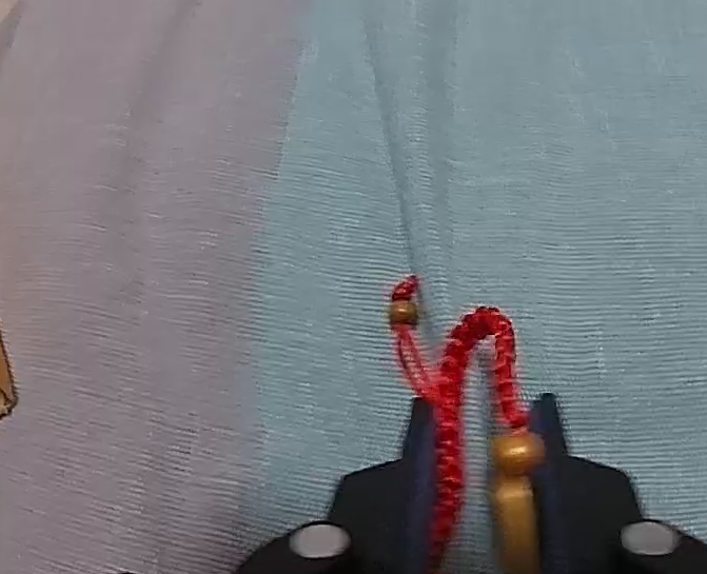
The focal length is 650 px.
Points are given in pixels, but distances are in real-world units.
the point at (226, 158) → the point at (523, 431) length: 9.8 cm.
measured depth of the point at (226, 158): 16.1 cm.
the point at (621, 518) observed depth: 8.1 cm.
